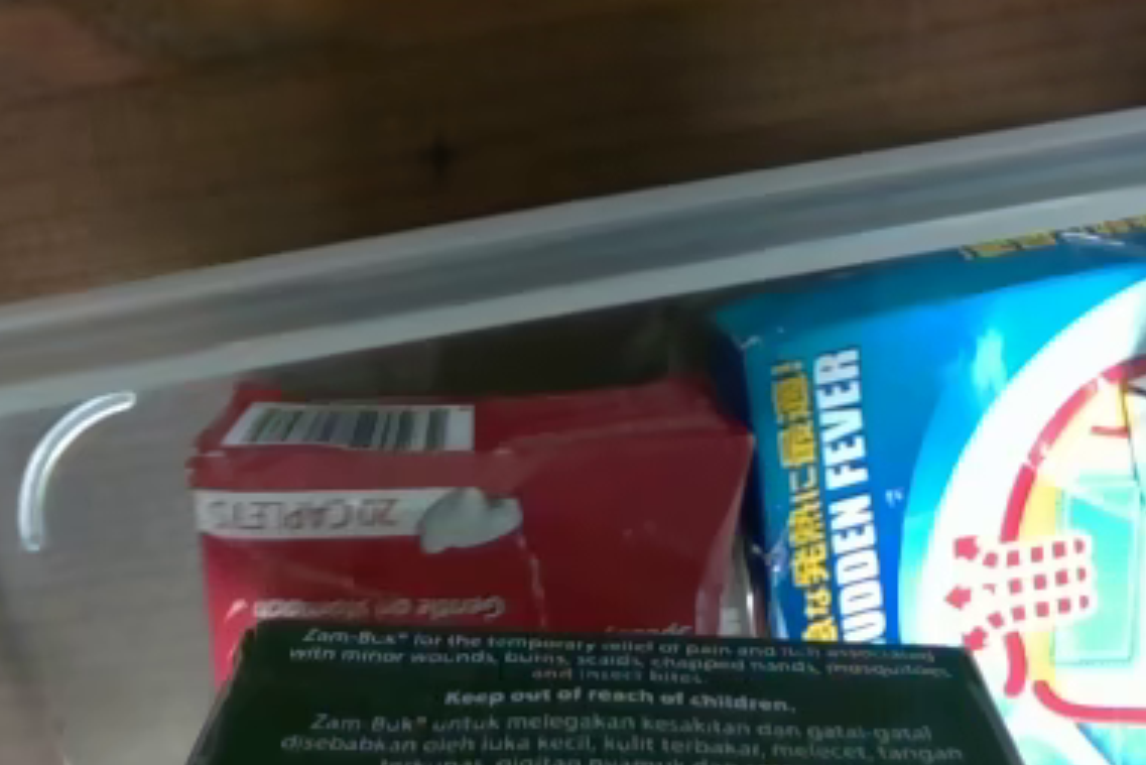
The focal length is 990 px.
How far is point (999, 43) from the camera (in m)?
0.151
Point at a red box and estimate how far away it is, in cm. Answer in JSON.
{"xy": [500, 512], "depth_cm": 11.8}
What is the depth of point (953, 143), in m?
0.154
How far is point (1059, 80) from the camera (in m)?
0.153
